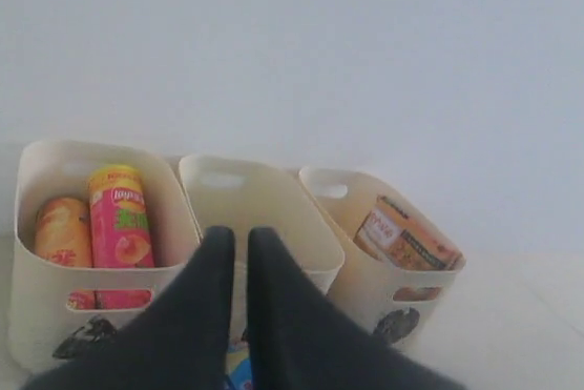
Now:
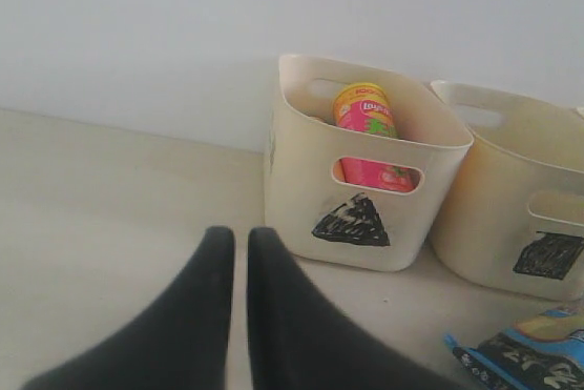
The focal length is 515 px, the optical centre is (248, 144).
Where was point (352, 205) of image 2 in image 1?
[90, 327]
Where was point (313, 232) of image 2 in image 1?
[54, 355]
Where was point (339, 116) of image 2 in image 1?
[92, 202]
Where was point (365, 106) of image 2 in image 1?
[115, 195]
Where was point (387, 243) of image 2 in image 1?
hidden
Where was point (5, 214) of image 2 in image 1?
out of view
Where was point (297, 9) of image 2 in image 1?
[40, 100]
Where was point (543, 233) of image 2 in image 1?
hidden
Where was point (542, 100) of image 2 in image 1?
[274, 164]
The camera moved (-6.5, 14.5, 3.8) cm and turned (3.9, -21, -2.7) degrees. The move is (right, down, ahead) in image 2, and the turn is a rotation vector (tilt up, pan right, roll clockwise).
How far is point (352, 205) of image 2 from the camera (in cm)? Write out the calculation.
In image 1: (90, 327)
Lens distortion: small
With the camera's turn undone = (90, 327) rotated by (-3.9, 21, 2.7) degrees = (273, 355)
Parallax in y = 355 - 205 = 150 px
Pixels from centre = 355 - 144 = 211 px
Depth = (focal length * move down - pixels from centre * move ahead) / parallax = (515 * 14.5 - 211 * 3.8) / 150 = (7467.5 - 801.8) / 150 = 6665.7 / 150 = 44.4 cm
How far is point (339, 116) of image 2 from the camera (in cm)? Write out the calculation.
In image 1: (92, 202)
Lens distortion: small
With the camera's turn undone = (92, 202) rotated by (-3.9, 21, 2.7) degrees = (282, 232)
Parallax in y = 232 - 116 = 116 px
Pixels from centre = 232 - 144 = 88 px
Depth = (focal length * move down - pixels from centre * move ahead) / parallax = (515 * 14.5 - 88 * 3.8) / 116 = (7467.5 - 334.4) / 116 = 7133.1 / 116 = 61.5 cm
